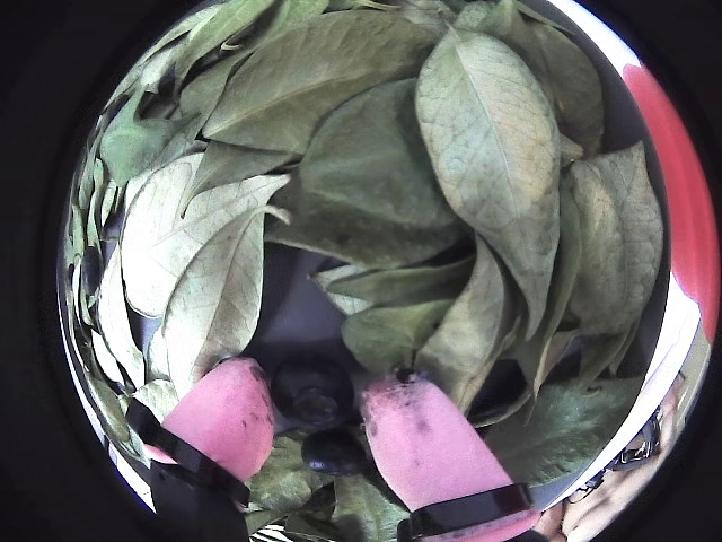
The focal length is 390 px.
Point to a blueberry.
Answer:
[310, 390]

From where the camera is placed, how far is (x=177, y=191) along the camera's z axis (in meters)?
0.104

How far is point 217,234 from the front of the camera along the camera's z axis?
0.102 metres

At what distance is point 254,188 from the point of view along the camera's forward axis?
102 millimetres

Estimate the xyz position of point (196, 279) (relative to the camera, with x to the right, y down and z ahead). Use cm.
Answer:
(-3.5, -0.4, 10.2)

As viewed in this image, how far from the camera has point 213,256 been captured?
0.102 metres

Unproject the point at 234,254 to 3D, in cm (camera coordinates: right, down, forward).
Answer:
(-2.5, -1.1, 10.2)

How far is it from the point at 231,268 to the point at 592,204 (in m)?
0.091

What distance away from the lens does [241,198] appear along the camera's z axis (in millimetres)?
102

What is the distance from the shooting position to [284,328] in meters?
0.103

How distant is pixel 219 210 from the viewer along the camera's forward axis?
10.2 cm

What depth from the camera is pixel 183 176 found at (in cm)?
10.4
